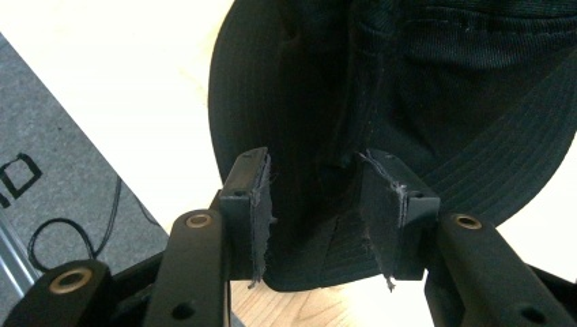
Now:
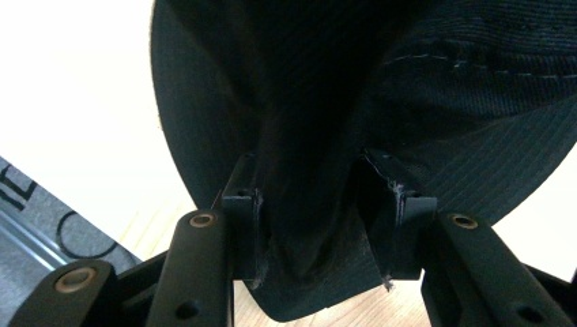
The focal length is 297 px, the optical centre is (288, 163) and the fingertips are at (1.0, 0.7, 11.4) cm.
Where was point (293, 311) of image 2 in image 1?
[291, 282]
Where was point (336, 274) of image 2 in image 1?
[334, 253]
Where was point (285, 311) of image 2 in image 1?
[284, 281]
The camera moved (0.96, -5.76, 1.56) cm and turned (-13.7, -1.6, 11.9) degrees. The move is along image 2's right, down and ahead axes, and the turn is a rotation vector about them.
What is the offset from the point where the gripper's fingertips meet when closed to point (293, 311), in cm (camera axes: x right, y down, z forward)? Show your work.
In image 1: (291, 282)
Lens distortion: small
Corrected for the turn = (291, 282) rotated by (13.7, 1.6, -11.9) degrees = (315, 202)
Shift in y = 202 - 311 = -109 px
Pixels from centre = 202 - 163 = 39 px
Depth = (focal length × move down - pixels from centre × move ahead) / shift = (297 × (-5.76) - 39 × 1.56) / (-109) = (-1710.72 - 60.84) / (-109) = -1771.56 / (-109) = 16.3 cm
Right of the camera = (x - centre x) × depth / focal length = (293 - 288) × 16.3 / 297 = 0.3 cm
Down from the camera = (y - centre y) × depth / focal length = (311 - 163) × 16.3 / 297 = 8.1 cm
From the fingertips = (right, down, depth) - fingertips = (0.3, 8.1, 16.3) - (1.0, 0.7, 11.4) = (-0.7, 7.4, 4.9) cm
Would closing now pinch that exact spot? no
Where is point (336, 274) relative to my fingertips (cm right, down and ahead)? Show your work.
In image 1: (334, 253)
Lens distortion: small
Corrected for the turn = (334, 253) rotated by (13.7, 1.6, -11.9) degrees = (350, 168)
Shift in y = 168 - 274 = -106 px
Pixels from centre = 168 - 163 = 5 px
Depth = (focal length × move down - pixels from centre × move ahead) / shift = (297 × (-5.76) - 5 × 1.56) / (-106) = (-1710.72 - 7.8) / (-106) = -1718.52 / (-106) = 16.2 cm
Right of the camera = (x - centre x) × depth / focal length = (336 - 288) × 16.2 / 297 = 2.6 cm
Down from the camera = (y - centre y) × depth / focal length = (274 - 163) × 16.2 / 297 = 6.1 cm
From the fingertips = (right, down, depth) - fingertips = (2.6, 6.1, 16.2) - (1.0, 0.7, 11.4) = (1.6, 5.4, 4.8) cm
Would closing now pinch that exact spot? no
